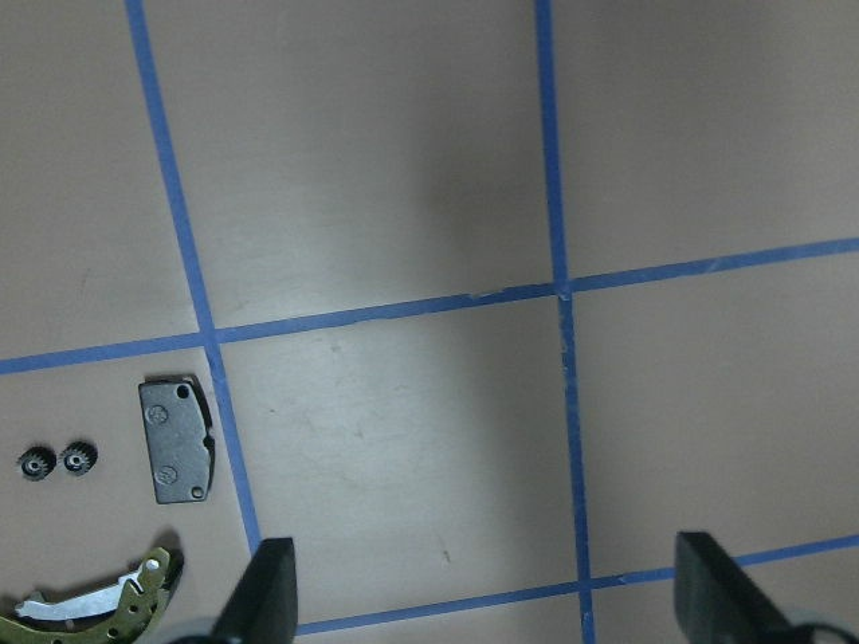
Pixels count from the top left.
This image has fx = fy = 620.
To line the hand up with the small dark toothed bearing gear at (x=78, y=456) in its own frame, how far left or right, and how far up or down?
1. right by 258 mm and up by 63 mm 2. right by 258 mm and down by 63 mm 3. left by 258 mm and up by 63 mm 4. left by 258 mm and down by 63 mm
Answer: 4.
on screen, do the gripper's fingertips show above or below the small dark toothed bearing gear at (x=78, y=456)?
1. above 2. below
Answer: 2.
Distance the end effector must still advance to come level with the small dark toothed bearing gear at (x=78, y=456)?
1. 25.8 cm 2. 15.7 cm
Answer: 1.
